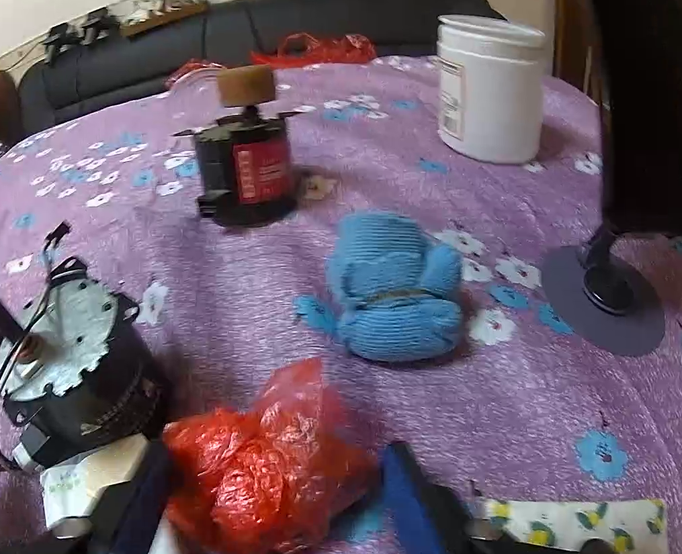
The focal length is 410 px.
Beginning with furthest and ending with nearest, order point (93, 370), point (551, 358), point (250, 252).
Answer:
point (250, 252) → point (551, 358) → point (93, 370)

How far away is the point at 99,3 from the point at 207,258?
1683 millimetres

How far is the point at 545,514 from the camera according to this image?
9.9cm

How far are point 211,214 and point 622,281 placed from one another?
0.250 metres

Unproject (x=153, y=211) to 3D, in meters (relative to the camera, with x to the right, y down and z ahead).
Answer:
(-0.131, -0.050, 0.272)

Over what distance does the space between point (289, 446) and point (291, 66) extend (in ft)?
3.471

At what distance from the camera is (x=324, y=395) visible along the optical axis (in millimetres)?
121

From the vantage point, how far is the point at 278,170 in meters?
0.238

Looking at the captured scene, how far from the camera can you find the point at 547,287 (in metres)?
0.205

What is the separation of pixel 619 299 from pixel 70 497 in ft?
0.906

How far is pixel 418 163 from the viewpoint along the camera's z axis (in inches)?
12.06

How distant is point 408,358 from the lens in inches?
6.48

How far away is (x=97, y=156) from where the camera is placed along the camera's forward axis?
15.56 inches

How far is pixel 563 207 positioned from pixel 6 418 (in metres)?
0.364

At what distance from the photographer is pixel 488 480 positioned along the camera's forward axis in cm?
13.0

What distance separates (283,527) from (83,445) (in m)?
0.087

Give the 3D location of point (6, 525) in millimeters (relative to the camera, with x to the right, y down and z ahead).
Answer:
(-140, 102, 107)

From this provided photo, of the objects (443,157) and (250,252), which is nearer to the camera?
(250,252)

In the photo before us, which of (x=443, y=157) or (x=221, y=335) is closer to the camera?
(x=221, y=335)

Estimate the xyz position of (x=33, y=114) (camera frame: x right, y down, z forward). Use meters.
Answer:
(-1.137, -0.694, 1.185)

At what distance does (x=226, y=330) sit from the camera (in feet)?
0.611

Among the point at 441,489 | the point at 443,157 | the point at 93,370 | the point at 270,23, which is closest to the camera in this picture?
the point at 441,489
